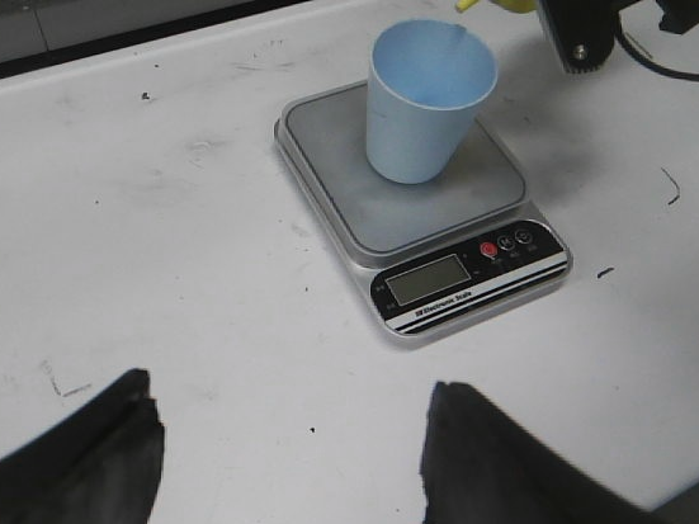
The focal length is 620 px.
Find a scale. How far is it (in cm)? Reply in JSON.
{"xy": [445, 253], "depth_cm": 41.7}
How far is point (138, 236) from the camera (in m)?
0.433
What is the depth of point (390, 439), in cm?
37.2
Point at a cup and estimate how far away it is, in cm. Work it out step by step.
Pixel: (434, 70)
Edge pixels: (368, 97), (478, 106)
Span in the image = √((478 − 368)² + (106 − 97)²) = 110 px
True span ≈ 6.4 cm
Distance from the camera = focal length × true span / span in the image = 620 × 6.4 / 110 = 36.1 cm
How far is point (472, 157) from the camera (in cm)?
44.2
